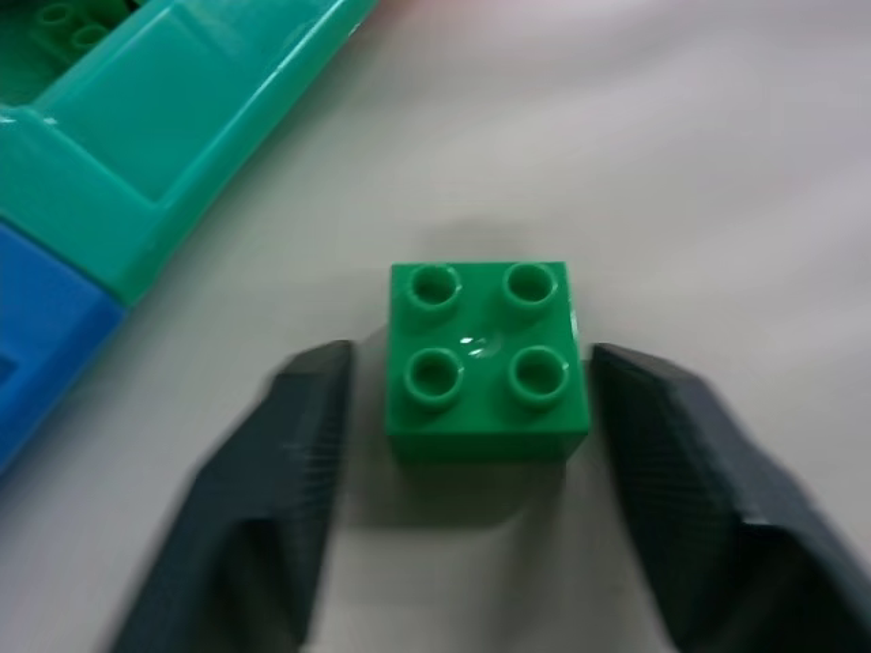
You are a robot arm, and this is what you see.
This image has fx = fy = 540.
Quick check: the green block seen at (485, 370) wider than 0.017 m? Format: JSON
=> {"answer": true}
